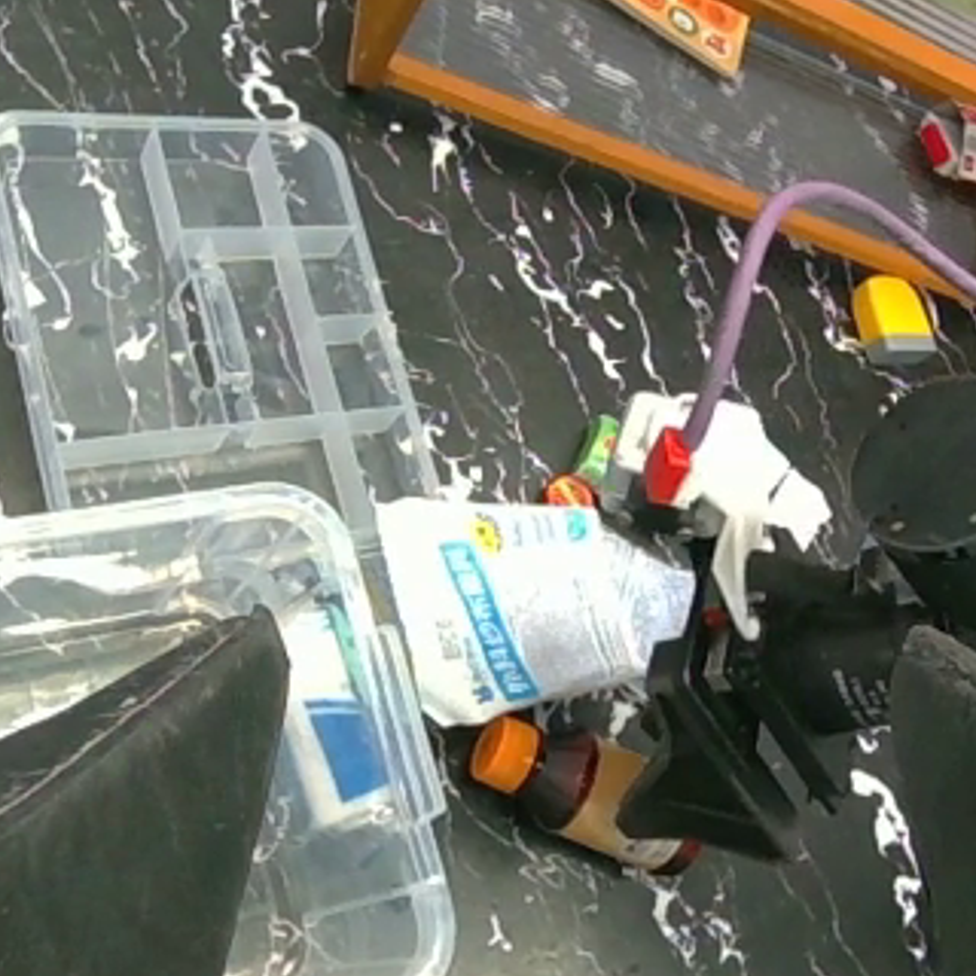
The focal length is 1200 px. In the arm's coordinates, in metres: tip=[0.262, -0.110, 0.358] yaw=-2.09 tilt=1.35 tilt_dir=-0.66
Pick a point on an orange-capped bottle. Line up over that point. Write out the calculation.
Orange-capped bottle: at (571, 782)
Spot straight below the gripper: (87, 901)
Error right in the picture ≈ 0.170 m
Error up in the picture ≈ 0.052 m
Picture right, in the arm's axes = (cos(yaw), sin(yaw)) = (cos(-2.09), sin(-2.09)) = (-0.496, -0.868)
Picture up, in the arm's axes = (-sin(yaw), cos(yaw)) = (0.868, -0.496)
Move = error right × picture right + error up × picture up = 0.170 × (-0.496, -0.868) + 0.052 × (0.868, -0.496) = (-0.039, -0.173) m
Target = tip + move = (0.262, -0.110) + (-0.039, -0.173) = (0.223, -0.283) m
Distance to move = √((-0.039)² + (-0.173)²) = 0.177 m
Already lined up (within 0.02 m)? 0.177 ≥ 0.02, so no
